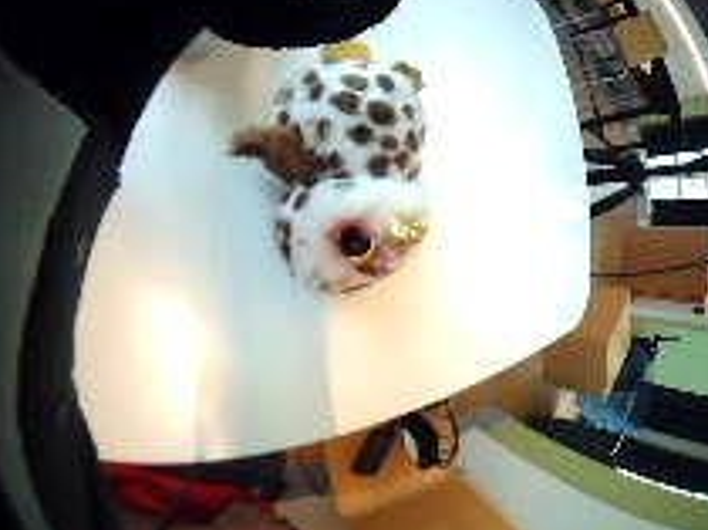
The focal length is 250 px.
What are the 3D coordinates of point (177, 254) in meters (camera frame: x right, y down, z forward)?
(-0.118, -0.009, 0.151)

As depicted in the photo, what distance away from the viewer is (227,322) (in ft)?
0.53

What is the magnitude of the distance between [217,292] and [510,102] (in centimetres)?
35.7

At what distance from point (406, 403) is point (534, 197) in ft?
0.88

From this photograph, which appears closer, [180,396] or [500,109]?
[180,396]

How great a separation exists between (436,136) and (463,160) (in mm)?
34

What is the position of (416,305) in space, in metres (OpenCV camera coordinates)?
(0.052, 0.034, 0.208)

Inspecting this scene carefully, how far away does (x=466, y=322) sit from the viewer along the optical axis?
0.23 m

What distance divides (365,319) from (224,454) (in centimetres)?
16.9

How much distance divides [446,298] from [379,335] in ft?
0.23

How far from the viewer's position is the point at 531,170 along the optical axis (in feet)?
0.81

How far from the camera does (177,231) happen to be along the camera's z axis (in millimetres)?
151

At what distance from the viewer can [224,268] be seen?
16.0 cm

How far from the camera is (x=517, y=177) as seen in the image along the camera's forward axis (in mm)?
241

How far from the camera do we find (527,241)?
249 mm

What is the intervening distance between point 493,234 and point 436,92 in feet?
0.50

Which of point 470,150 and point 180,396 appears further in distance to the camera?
point 470,150

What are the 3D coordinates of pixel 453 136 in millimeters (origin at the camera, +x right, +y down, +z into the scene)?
(92, -124, 218)

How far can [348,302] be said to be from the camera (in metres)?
0.19

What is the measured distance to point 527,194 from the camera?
9.70 inches
